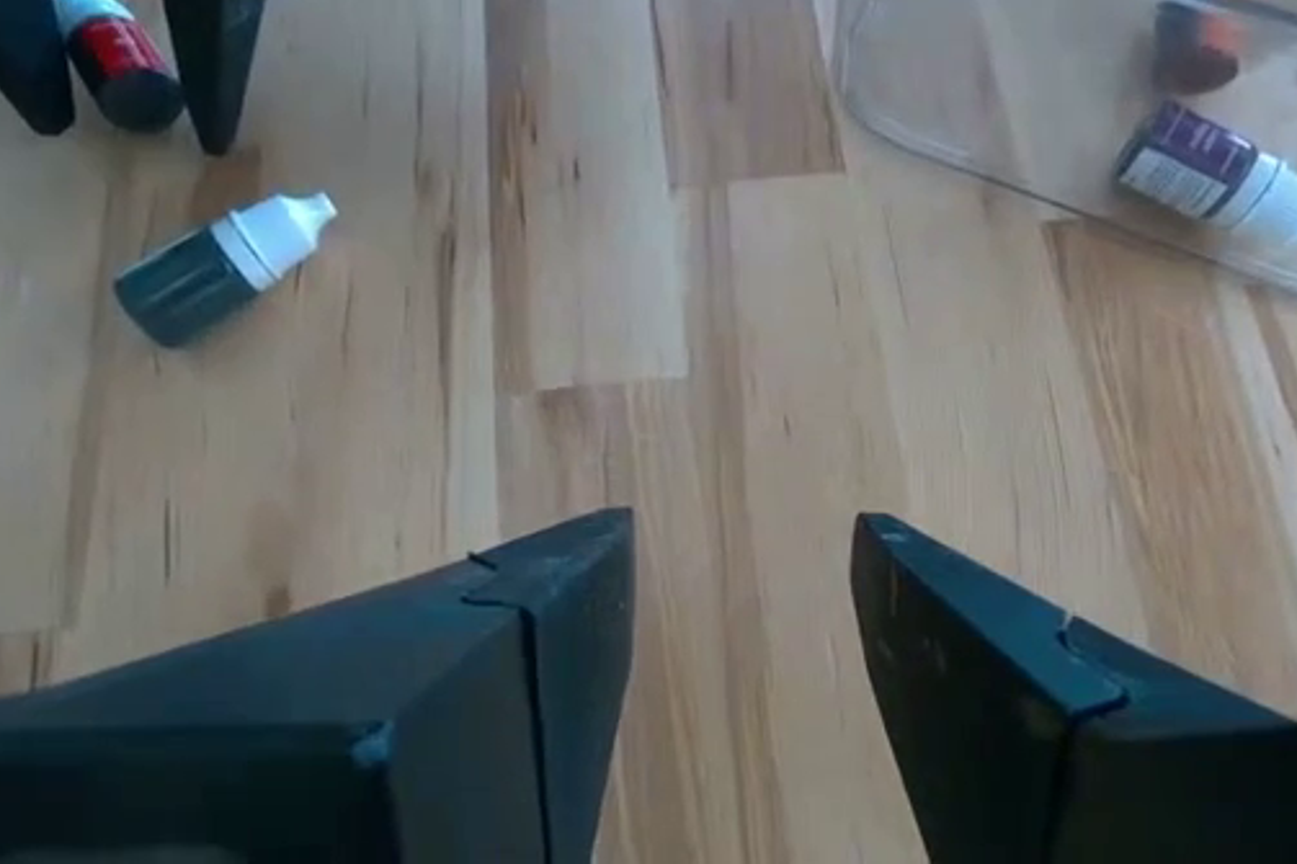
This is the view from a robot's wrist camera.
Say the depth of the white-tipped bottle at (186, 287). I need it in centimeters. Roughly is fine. 18 cm.
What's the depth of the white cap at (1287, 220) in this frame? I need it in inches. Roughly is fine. 7 in.
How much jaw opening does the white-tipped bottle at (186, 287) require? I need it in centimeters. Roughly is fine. 2 cm.
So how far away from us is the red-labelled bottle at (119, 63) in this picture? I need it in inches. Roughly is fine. 8 in.
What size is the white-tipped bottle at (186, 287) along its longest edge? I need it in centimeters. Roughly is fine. 5 cm.
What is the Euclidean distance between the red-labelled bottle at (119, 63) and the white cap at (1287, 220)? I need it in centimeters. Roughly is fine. 27 cm.
